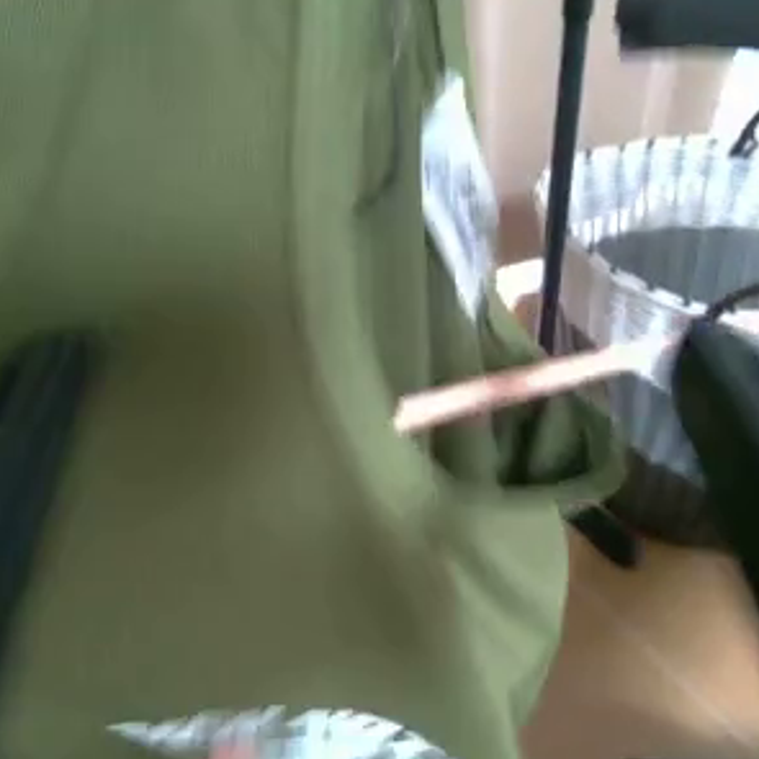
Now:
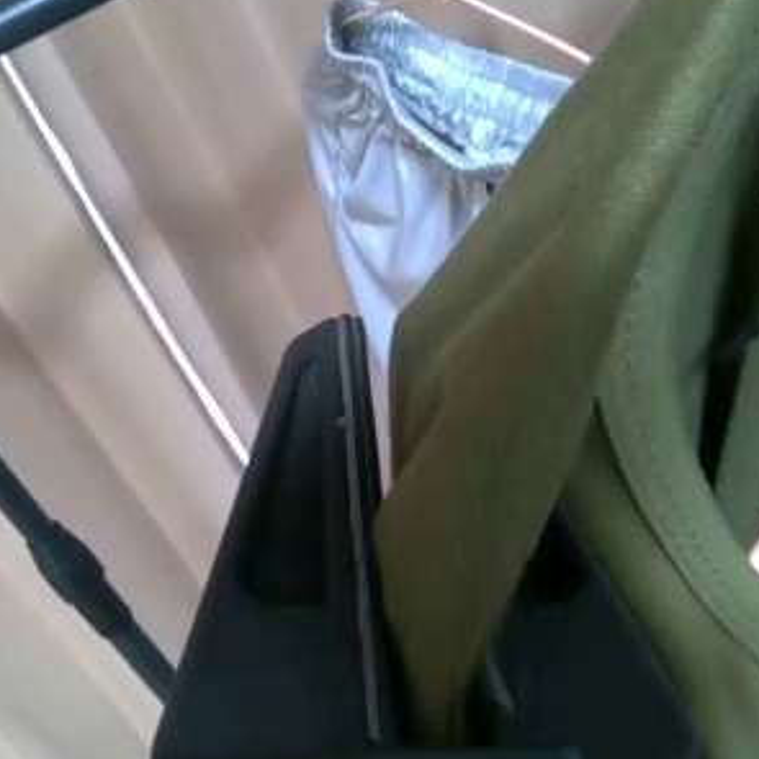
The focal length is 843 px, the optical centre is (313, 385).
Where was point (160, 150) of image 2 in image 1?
out of view
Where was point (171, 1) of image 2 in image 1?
out of view
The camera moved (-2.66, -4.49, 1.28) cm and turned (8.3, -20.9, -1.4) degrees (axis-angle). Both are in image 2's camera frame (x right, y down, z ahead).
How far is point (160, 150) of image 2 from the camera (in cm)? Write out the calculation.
Same point in image 1: out of view, so can't triangulate
Estimated depth ≈ 64.8 cm
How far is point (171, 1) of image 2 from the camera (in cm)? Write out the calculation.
Same point in image 1: out of view, so can't triangulate
Estimated depth ≈ 59.5 cm
